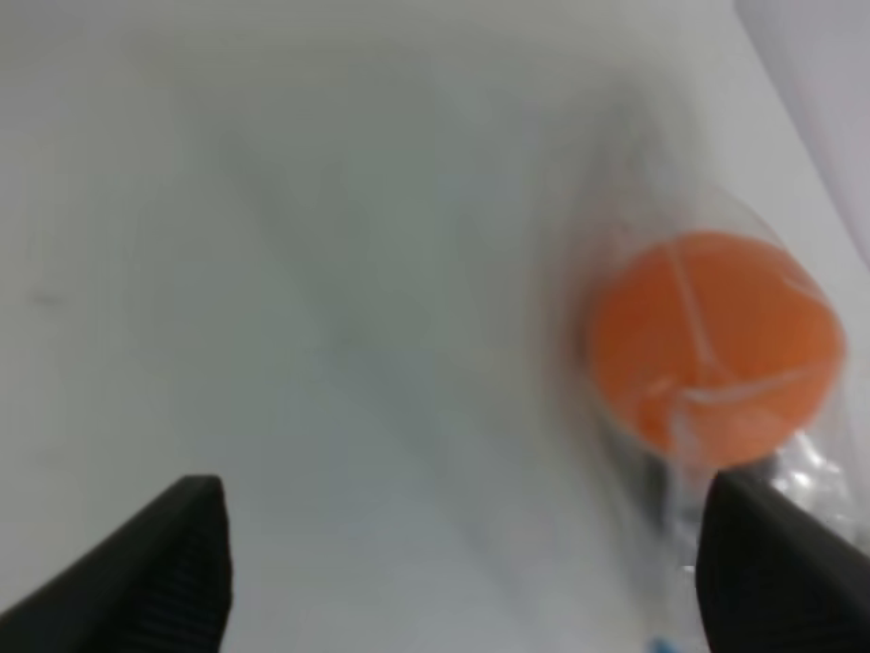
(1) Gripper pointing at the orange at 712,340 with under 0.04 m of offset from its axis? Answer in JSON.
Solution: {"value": false}
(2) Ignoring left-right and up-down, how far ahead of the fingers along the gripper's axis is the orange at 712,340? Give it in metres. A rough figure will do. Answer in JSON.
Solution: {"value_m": 0.11}
